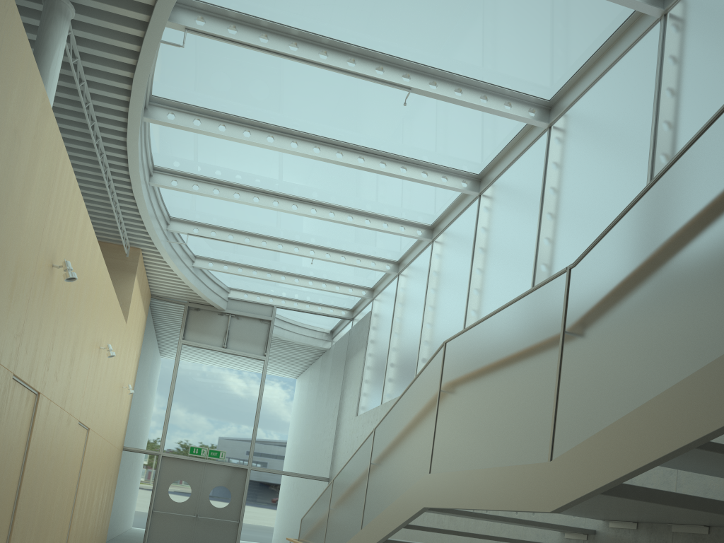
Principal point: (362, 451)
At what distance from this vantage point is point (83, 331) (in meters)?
7.19

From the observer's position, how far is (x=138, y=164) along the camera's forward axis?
772 cm

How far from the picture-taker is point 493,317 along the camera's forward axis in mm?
3784

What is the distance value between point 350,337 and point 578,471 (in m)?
12.5

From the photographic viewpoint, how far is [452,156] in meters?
7.93

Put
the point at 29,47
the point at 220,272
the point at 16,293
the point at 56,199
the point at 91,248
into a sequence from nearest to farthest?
the point at 29,47 → the point at 16,293 → the point at 56,199 → the point at 91,248 → the point at 220,272

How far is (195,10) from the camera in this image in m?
5.74

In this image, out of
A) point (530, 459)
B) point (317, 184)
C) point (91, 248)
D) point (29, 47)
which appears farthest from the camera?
point (317, 184)

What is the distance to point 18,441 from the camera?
17.8 feet

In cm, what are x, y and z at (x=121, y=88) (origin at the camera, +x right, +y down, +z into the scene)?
(-250, -379, 627)

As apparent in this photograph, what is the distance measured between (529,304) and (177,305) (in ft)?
39.1

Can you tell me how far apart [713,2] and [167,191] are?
7.64 m

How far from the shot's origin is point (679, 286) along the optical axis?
7.51 feet

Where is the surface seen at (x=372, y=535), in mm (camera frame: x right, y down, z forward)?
(92, 755, 5384)

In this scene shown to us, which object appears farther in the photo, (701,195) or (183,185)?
(183,185)

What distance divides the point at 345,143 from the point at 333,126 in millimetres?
365

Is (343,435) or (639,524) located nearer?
(639,524)

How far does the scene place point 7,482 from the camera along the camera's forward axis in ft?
17.4

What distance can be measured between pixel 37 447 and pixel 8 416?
107 centimetres

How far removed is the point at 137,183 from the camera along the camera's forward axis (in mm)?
8225

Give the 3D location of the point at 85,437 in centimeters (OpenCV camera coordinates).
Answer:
(-399, -20, 866)

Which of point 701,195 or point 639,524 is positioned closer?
point 701,195

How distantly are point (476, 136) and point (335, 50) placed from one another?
215 centimetres
